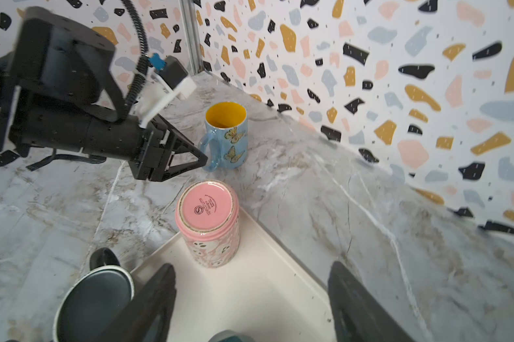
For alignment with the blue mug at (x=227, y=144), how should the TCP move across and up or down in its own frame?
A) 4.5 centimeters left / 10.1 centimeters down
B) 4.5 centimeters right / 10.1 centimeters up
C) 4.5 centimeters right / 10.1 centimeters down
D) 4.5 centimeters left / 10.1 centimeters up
A) 4.5 centimeters left / 10.1 centimeters down
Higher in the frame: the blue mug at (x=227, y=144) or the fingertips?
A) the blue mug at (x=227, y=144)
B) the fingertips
A) the blue mug at (x=227, y=144)
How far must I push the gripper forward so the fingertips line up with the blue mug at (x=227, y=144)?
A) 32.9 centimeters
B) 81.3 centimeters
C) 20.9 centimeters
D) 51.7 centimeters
A) 32.9 centimeters
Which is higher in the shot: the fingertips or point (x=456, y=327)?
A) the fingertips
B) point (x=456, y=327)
A) the fingertips
